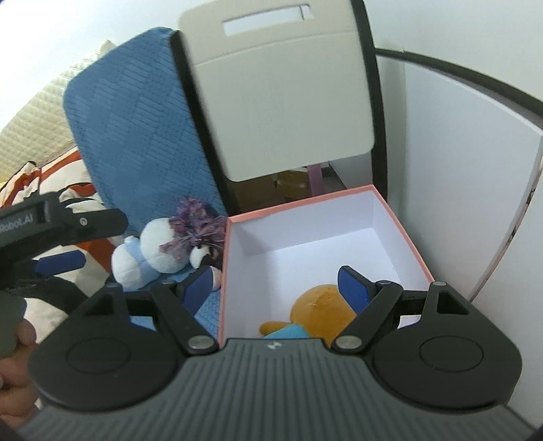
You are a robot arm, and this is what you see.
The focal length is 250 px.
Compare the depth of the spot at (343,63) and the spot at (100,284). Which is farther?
spot at (100,284)

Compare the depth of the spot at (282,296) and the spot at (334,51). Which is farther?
spot at (282,296)

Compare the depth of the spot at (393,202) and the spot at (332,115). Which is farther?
spot at (393,202)

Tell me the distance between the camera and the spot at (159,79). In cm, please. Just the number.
39.9

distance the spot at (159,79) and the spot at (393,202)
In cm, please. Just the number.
64.9

